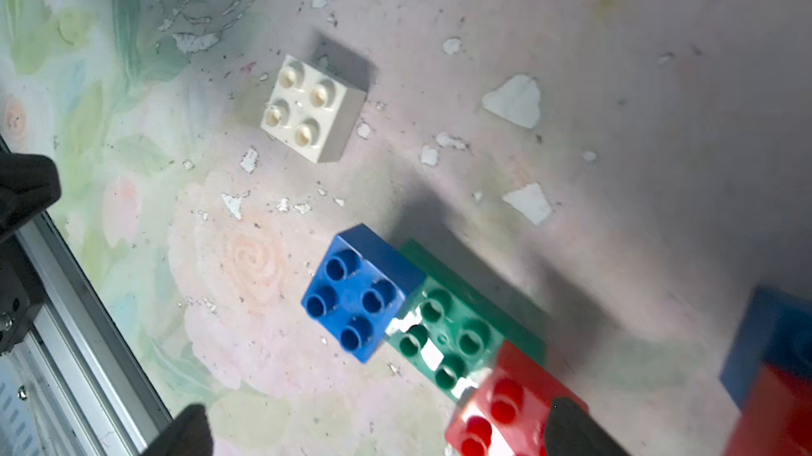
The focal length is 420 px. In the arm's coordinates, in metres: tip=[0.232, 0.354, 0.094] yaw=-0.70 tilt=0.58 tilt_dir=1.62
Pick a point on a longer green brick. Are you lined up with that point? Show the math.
Longer green brick: at (455, 335)
Spot straight below the gripper: (435, 321)
Offset right in the picture ≈ 0.007 m
Offset up in the picture ≈ -0.003 m
Picture right, in the arm's axes = (cos(yaw), sin(yaw)) = (cos(-0.70), sin(-0.70)) = (0.765, -0.644)
Picture up, in the arm's axes = (-sin(yaw), cos(yaw)) = (0.644, 0.765)
Move = offset right × picture right + offset up × picture up = 0.007 × (0.765, -0.644) + (-0.003) × (0.644, 0.765) = (0.003, -0.007) m
Goal = tip + move = (0.232, 0.354) + (0.003, -0.007) = (0.235, 0.347) m
Distance to move = √(0.003² + (-0.007)²) = 0.008 m
Lined up (within 0.02 m)? 0.008 < 0.02, so yes
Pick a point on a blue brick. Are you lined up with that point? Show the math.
Blue brick: at (357, 290)
Spot straight below the gripper: (435, 321)
Offset right in the picture ≈ -0.024 m
Offset up in the picture ≈ 0.011 m
Picture right, in the arm's axes = (cos(yaw), sin(yaw)) = (cos(-0.70), sin(-0.70)) = (0.765, -0.644)
Picture up, in the arm's axes = (-sin(yaw), cos(yaw)) = (0.644, 0.765)
Move = offset right × picture right + offset up × picture up = -0.024 × (0.765, -0.644) + 0.011 × (0.644, 0.765) = (-0.011, 0.024) m
Goal = tip + move = (0.232, 0.354) + (-0.011, 0.024) = (0.221, 0.378) m
Distance to move = √((-0.011)² + 0.024²) = 0.026 m
Lined up (within 0.02 m)? 0.026 ≥ 0.02, so no
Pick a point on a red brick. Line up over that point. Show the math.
Red brick: at (502, 438)
Spot straight below the gripper: (435, 321)
Offset right in the picture ≈ 0.025 m
Offset up in the picture ≈ -0.025 m
Picture right, in the arm's axes = (cos(yaw), sin(yaw)) = (cos(-0.70), sin(-0.70)) = (0.765, -0.644)
Picture up, in the arm's axes = (-sin(yaw), cos(yaw)) = (0.644, 0.765)
Move = offset right × picture right + offset up × picture up = 0.025 × (0.765, -0.644) + (-0.025) × (0.644, 0.765) = (0.003, -0.035) m
Goal = tip + move = (0.232, 0.354) + (0.003, -0.035) = (0.235, 0.319) m
Distance to move = √(0.003² + (-0.035)²) = 0.035 m
Already lined up (within 0.02 m)? 0.035 ≥ 0.02, so no
